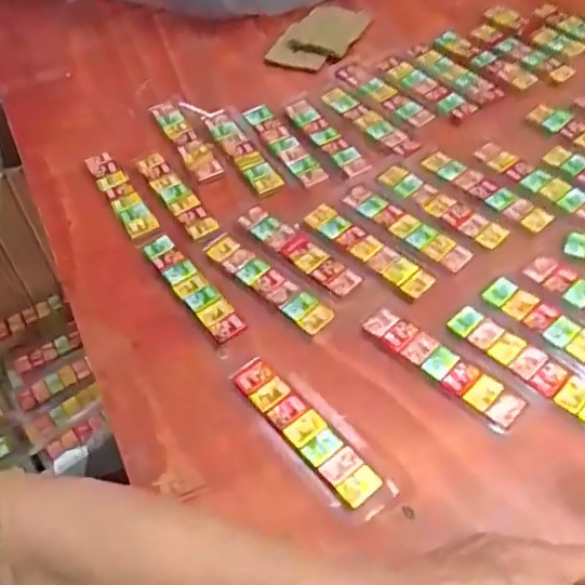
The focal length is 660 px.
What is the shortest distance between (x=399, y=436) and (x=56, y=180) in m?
0.392

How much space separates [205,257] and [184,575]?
265 mm

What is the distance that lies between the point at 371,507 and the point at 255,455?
0.263 feet

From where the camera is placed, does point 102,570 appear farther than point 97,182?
No

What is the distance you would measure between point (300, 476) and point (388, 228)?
218 mm

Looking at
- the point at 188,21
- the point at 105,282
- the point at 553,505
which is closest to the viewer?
the point at 553,505

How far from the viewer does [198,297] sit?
501mm

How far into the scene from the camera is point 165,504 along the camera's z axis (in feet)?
1.110

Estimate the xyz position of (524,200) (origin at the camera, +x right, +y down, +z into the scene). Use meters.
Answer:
(0.190, -0.075, 0.547)

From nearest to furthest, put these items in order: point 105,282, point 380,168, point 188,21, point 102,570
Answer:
point 102,570 < point 105,282 < point 380,168 < point 188,21

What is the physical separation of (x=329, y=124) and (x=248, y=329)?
24.4cm

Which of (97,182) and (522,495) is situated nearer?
(522,495)

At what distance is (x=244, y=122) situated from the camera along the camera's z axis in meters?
0.631

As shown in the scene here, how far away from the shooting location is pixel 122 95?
2.255 feet

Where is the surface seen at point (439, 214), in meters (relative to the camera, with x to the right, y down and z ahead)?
(0.120, -0.064, 0.543)

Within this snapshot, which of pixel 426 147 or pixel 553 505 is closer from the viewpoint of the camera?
pixel 553 505

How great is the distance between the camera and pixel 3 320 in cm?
84.0

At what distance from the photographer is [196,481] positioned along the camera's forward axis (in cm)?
41.9

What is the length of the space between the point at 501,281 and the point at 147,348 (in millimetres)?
266

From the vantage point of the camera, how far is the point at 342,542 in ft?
1.280

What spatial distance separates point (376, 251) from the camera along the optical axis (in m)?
0.520

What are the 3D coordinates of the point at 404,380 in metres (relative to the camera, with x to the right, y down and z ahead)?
(0.077, 0.060, 0.458)

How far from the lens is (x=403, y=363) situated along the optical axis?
18.21 inches
